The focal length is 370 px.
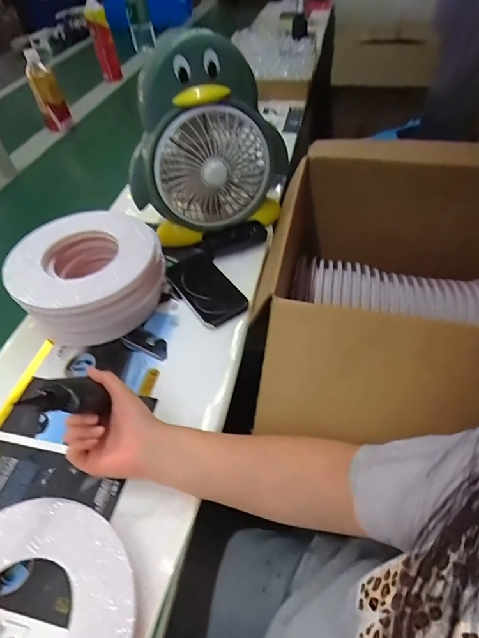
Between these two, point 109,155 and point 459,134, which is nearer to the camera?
point 109,155

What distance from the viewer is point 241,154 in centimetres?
69.3

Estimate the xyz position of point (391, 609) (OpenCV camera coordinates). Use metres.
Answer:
(0.107, 0.204, 0.261)

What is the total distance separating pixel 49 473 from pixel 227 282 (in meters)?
0.352

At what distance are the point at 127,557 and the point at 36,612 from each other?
3.68 inches

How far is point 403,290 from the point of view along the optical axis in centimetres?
82.4

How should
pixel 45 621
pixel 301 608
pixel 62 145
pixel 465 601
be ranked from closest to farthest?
pixel 465 601
pixel 45 621
pixel 301 608
pixel 62 145

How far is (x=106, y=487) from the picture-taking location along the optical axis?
16.02 inches

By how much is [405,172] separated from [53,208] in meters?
1.022

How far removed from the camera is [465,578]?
0.764 feet

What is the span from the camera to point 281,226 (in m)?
0.679

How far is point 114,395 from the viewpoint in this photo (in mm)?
414

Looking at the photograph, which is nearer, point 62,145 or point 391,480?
point 391,480

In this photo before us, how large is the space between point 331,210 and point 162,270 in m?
0.611

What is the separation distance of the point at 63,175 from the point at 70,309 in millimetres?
883

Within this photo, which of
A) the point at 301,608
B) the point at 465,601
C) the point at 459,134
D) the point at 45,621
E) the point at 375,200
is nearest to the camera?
the point at 465,601

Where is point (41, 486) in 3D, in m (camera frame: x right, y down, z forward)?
(-0.218, 0.185, 0.412)

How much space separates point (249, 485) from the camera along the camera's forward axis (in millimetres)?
387

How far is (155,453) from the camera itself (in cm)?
37.9

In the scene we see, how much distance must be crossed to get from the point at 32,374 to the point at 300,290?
0.605 metres

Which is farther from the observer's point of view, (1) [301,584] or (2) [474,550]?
(1) [301,584]

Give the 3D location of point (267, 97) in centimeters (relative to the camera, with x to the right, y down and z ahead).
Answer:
(7.6, -59.2, 99.5)

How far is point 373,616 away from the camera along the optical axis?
0.271 metres
